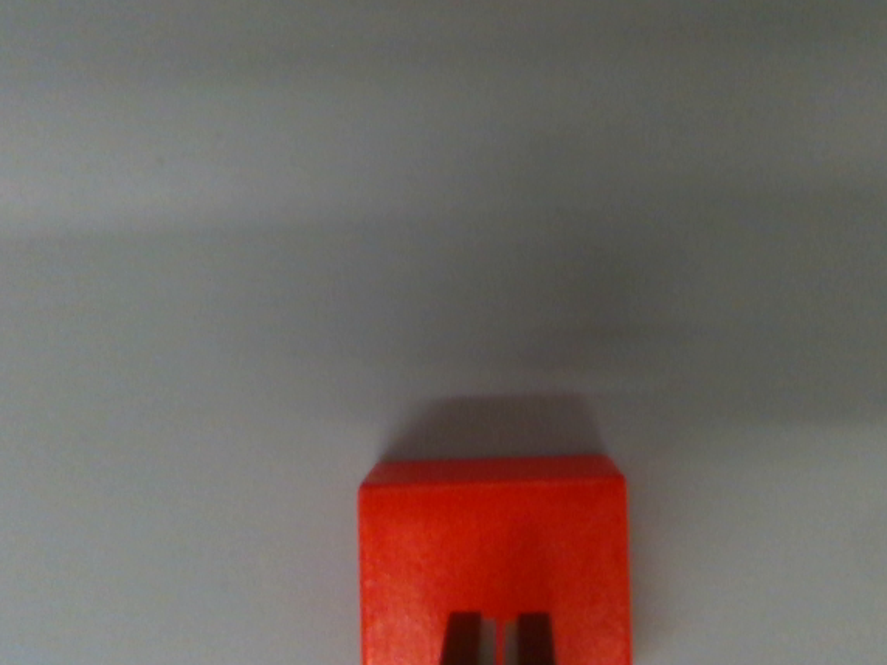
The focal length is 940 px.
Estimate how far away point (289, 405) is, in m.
0.17
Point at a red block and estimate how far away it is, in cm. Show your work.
Pixel: (504, 538)
Opposite edges: (360, 576), (627, 569)
Apparent size = √((627 − 360)² + (576 − 569)²) = 267 px
True size ≈ 4.4 cm
Depth = focal length × true size ÷ apparent size = 940 × 4.4 ÷ 267 = 15.5 cm
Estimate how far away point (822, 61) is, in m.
0.17
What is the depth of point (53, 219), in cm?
16.8
